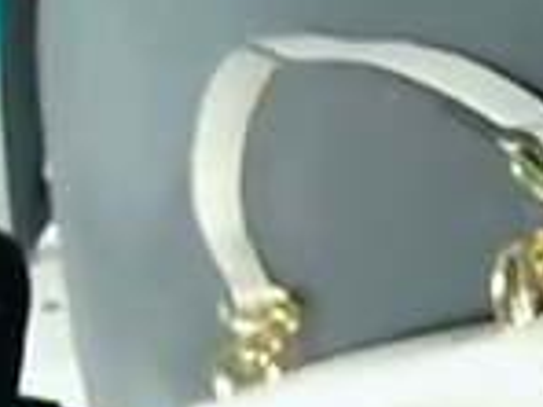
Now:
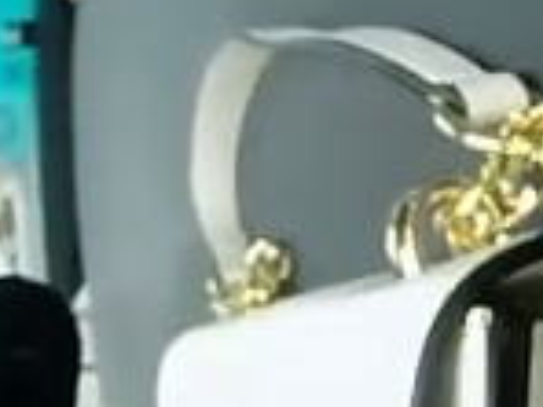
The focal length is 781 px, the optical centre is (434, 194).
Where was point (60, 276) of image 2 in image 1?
[21, 228]
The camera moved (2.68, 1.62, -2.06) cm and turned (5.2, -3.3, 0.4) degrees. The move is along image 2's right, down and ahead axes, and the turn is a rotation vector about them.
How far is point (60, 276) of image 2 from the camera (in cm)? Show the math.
In image 1: (21, 228)
Lens distortion: too large to triangulate
Depth ~ 128.9 cm
